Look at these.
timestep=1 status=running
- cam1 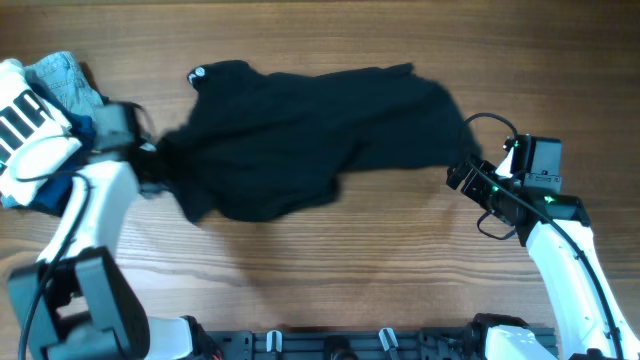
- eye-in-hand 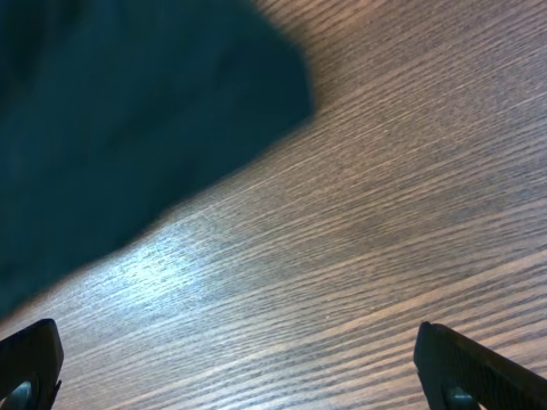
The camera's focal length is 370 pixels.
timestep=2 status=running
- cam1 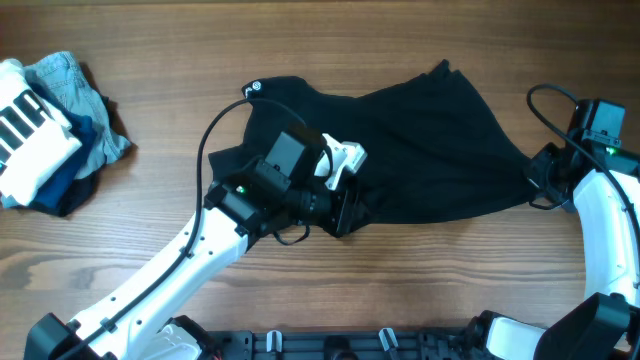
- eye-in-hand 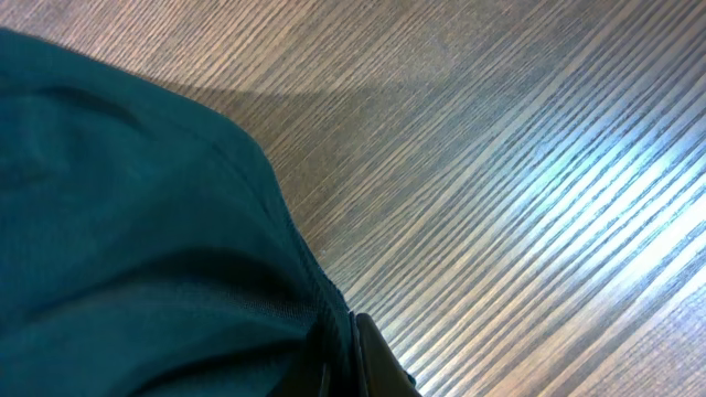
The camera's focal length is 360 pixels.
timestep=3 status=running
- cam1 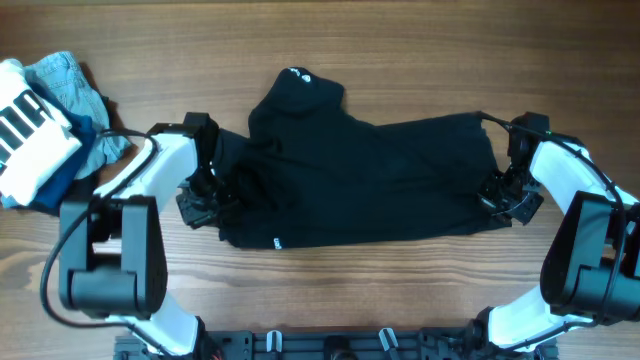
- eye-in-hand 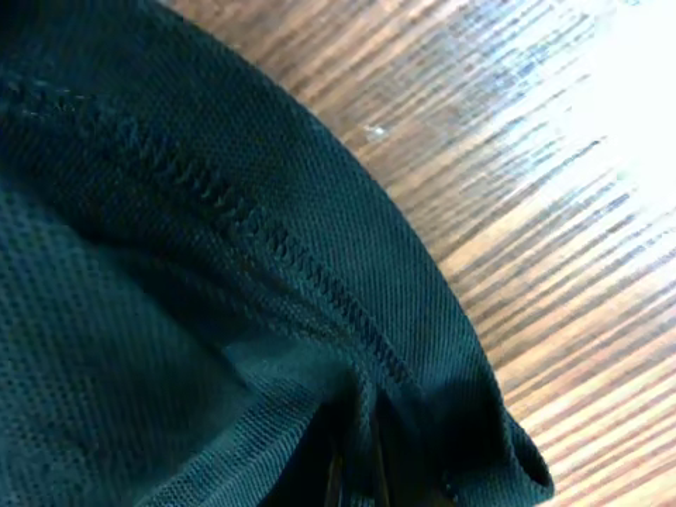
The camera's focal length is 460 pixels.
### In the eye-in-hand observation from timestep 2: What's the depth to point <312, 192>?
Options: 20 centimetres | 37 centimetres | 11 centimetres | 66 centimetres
20 centimetres

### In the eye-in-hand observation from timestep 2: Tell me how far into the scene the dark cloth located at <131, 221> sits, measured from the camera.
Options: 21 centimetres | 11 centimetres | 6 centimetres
21 centimetres

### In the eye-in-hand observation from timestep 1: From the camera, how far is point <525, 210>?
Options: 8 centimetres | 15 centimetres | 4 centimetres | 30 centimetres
15 centimetres

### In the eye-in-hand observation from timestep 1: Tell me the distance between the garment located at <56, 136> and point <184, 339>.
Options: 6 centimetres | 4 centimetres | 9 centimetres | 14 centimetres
14 centimetres

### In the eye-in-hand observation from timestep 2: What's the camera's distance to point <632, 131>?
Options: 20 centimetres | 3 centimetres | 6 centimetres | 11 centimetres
20 centimetres

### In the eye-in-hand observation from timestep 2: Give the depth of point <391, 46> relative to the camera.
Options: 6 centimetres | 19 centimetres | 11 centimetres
19 centimetres

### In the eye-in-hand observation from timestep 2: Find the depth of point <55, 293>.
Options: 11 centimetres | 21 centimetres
21 centimetres

